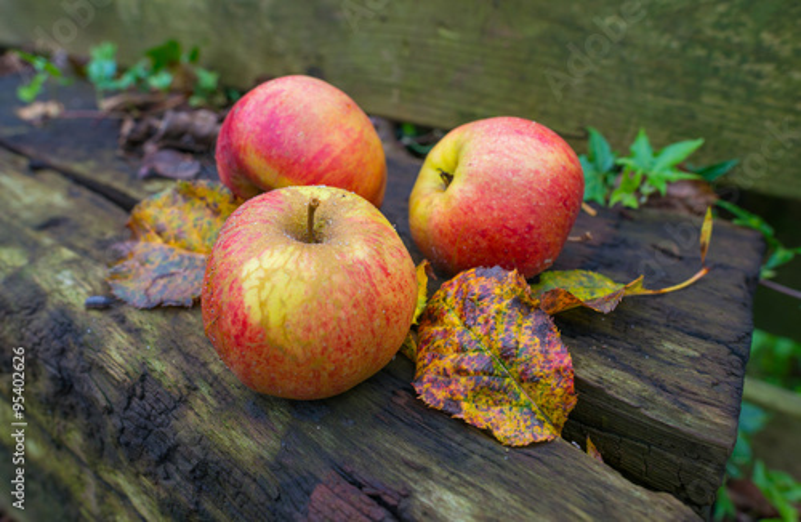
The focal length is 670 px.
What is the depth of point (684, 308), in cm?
28.4
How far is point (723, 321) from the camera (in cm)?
27.7
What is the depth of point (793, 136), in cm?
36.9
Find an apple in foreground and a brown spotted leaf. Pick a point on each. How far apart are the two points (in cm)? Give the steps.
Apple in foreground: at (308, 292), depth ≈ 21.2 cm
Brown spotted leaf: at (604, 287), depth ≈ 27.3 cm
Offset in the image plane ≈ 11.3 cm
Depth offset = 27.3 - 21.2 = 6.1 cm
Total distance = sqrt(offset in the image plane^2 + depth offset^2) = sqrt(11.3^2 + 6.1^2) = 12.8 cm
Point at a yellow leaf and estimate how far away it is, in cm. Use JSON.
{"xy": [494, 357], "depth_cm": 23.7}
